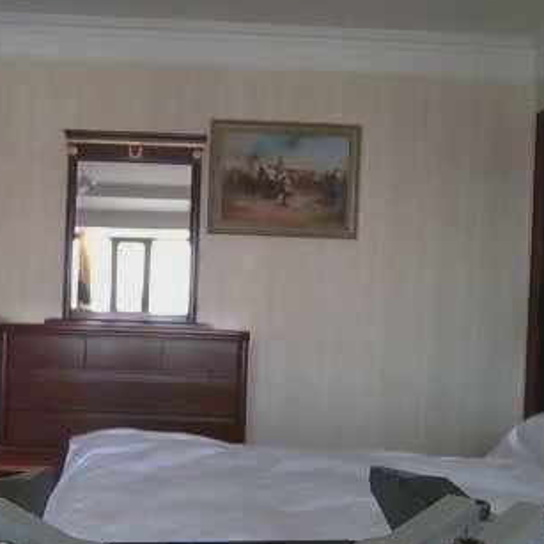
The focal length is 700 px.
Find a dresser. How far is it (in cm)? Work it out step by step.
Location: (75, 378)
Edge pixels: (0, 386), (245, 386)
Size in the image = 245 - 0 = 245 px
Physical size: about 113.7 cm
Depth = focal length * physical size / size in the image = 700 * 113.7 / 245 = 324.9 cm
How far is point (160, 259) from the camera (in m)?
3.70
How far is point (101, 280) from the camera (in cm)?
369.7
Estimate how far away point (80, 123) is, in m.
3.72
